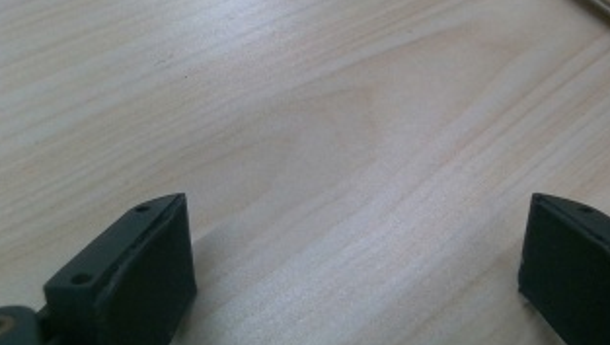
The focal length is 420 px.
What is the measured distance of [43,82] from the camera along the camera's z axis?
0.461 ft

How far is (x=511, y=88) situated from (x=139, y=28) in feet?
0.42

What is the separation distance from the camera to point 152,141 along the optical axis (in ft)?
0.42

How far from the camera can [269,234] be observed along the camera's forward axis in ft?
0.36

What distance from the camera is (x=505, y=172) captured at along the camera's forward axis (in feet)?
0.39

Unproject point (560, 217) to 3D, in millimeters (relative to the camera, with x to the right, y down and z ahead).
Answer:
(47, 8, 77)

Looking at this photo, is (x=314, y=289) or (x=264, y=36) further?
(x=264, y=36)

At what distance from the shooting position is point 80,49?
0.15 m

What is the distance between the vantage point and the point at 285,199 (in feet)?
0.38

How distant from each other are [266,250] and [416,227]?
40mm

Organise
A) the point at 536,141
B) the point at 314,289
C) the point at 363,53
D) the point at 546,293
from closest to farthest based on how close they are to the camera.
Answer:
the point at 546,293, the point at 314,289, the point at 536,141, the point at 363,53

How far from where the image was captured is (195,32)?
0.493ft

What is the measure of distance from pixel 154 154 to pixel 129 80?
0.104 ft

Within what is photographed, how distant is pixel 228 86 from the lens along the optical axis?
0.451 feet

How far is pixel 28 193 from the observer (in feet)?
0.39

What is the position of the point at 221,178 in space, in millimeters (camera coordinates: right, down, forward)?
(-24, 2, 120)

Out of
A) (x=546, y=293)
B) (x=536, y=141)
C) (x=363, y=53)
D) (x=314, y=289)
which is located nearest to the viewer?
(x=546, y=293)

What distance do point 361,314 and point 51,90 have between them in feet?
0.39

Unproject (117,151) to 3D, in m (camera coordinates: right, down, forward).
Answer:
(-0.055, -0.006, 0.126)

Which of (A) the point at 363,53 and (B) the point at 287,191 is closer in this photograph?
(B) the point at 287,191

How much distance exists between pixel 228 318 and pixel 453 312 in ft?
0.18

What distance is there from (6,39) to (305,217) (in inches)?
4.94

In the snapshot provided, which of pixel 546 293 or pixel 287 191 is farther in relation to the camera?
pixel 287 191
